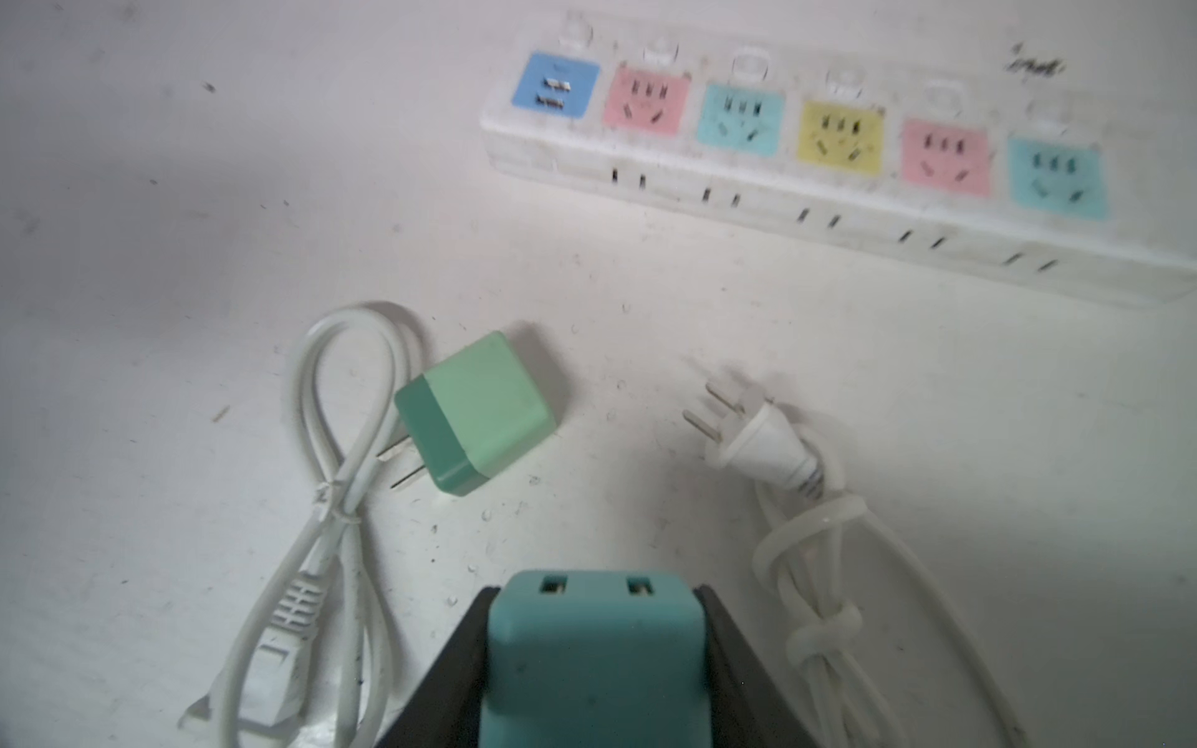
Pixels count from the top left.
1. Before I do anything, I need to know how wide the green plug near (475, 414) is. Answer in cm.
Looks like 4.5 cm.
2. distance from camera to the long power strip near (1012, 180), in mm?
Approximately 168 mm.
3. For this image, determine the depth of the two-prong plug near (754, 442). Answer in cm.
14.3 cm or so.
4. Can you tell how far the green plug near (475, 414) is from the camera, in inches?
5.8 in, roughly.
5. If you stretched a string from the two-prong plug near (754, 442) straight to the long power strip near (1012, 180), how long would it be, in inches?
approx 5.9 in
